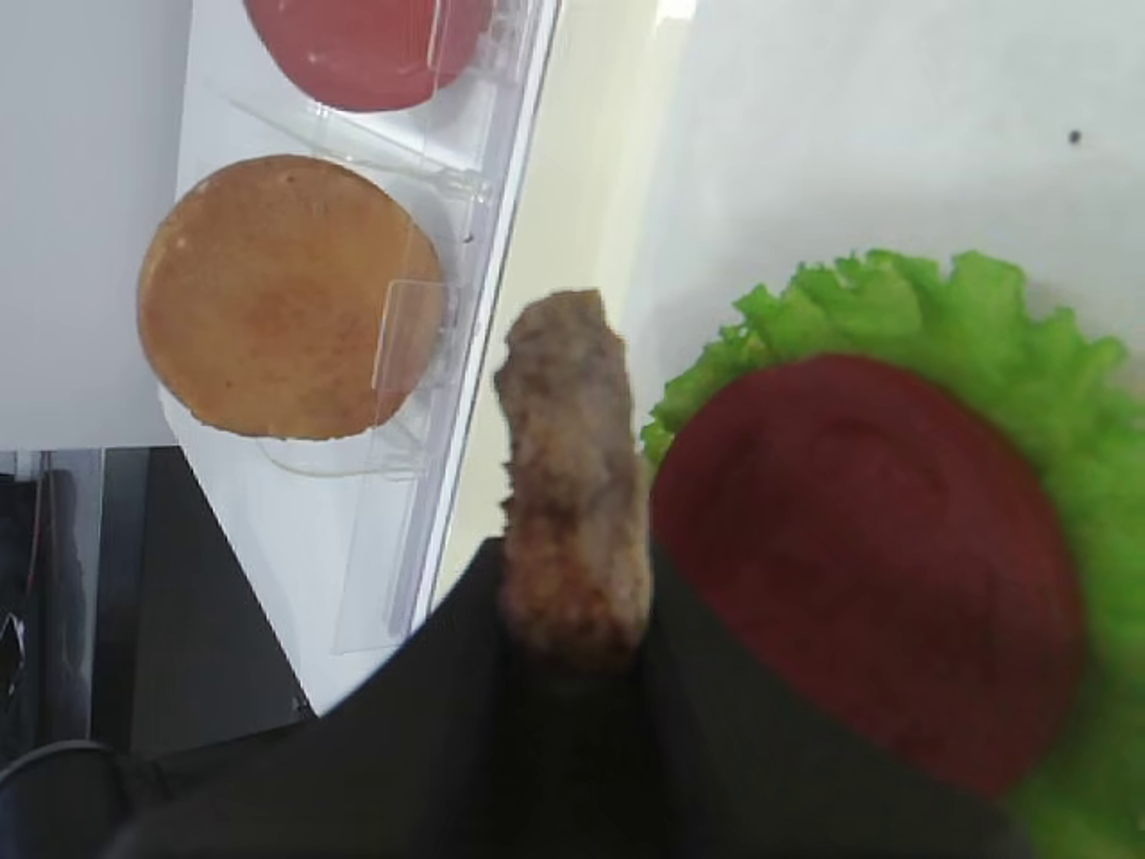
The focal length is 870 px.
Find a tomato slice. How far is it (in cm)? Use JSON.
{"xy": [861, 527], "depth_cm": 14.4}
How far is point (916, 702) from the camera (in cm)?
13.6
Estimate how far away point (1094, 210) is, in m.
0.143
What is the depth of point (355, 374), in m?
0.290
